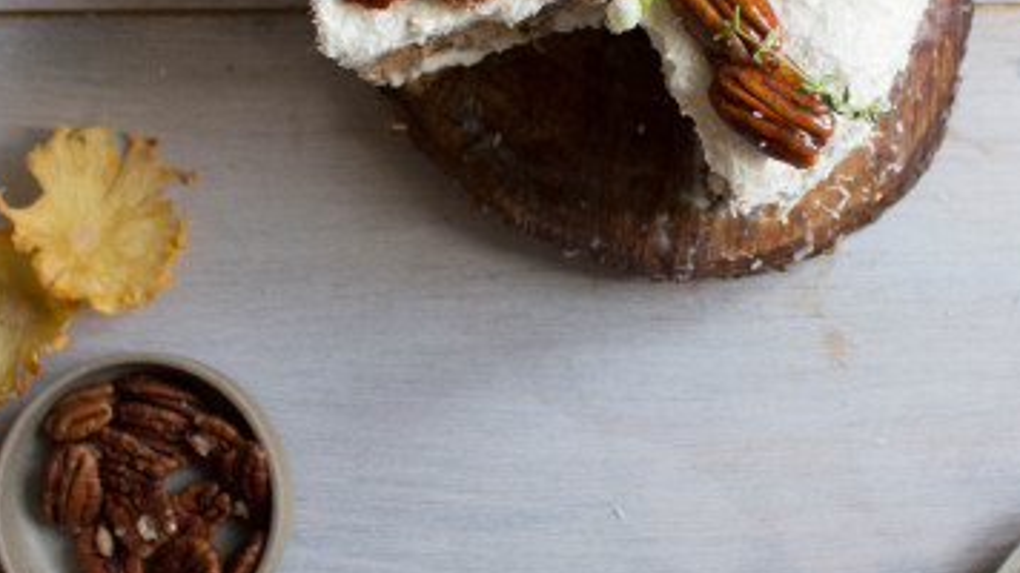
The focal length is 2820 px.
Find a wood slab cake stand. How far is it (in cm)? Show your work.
Location: (646, 156)
Endpoints: (434, 161), (944, 127)
Size in the image = √((944 - 434)² + (161 - 127)²) = 511 px
True size ≈ 16.4 cm
Depth = focal length × true size / size in the image = 2820 × 16.4 / 511 = 90.5 cm
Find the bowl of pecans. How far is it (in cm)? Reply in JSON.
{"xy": [147, 511], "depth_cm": 90.9}
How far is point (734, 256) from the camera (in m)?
0.90
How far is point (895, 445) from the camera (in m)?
0.93
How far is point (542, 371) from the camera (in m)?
0.93
